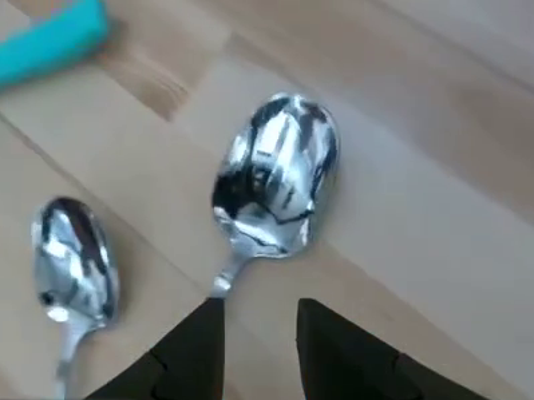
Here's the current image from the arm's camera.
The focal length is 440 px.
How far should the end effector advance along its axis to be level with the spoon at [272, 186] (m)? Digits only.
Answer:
0.047
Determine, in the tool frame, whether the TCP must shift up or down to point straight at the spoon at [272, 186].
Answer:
up
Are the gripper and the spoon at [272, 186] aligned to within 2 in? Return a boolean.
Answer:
True
